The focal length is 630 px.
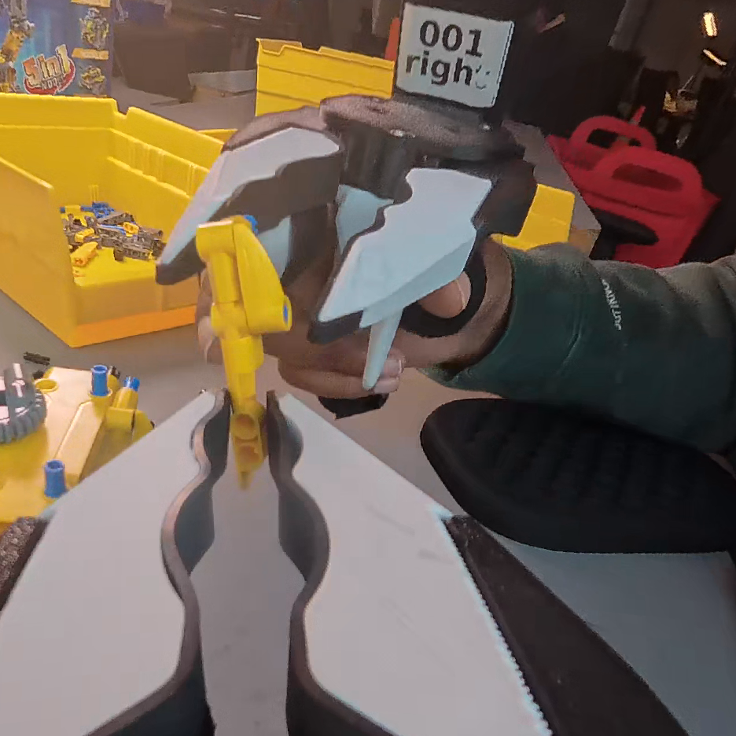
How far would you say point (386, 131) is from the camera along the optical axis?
23.4 cm

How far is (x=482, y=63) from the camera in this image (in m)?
0.26

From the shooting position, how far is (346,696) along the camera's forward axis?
6.6 centimetres

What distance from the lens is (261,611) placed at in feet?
0.80

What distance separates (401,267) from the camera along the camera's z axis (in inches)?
6.53

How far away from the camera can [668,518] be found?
1.158 ft

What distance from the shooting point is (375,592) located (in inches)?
3.20
